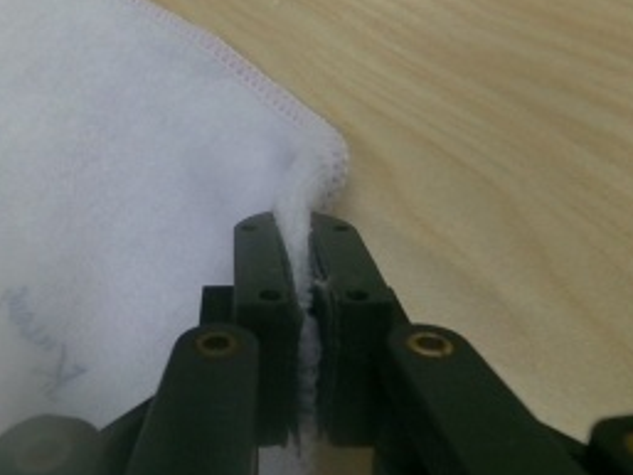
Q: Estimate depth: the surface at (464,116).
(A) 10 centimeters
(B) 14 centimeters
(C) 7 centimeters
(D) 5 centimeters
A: B
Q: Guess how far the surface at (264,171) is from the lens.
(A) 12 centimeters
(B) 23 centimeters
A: A
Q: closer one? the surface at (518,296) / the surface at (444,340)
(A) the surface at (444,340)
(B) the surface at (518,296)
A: A
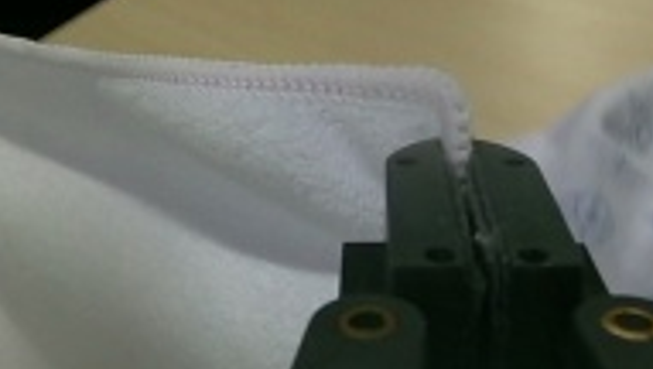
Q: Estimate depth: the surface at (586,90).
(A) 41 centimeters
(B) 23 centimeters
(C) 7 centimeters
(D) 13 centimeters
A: A
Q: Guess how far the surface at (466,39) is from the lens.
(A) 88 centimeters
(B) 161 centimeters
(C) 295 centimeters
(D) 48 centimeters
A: D
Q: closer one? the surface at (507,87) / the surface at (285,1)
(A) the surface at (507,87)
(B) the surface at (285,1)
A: A
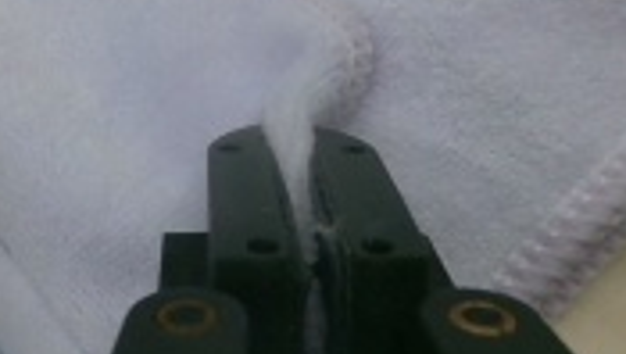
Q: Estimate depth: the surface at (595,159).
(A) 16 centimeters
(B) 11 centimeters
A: B
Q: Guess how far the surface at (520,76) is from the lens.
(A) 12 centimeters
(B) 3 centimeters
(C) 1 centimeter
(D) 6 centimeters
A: A
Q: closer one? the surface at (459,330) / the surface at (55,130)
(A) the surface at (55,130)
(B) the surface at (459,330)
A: B
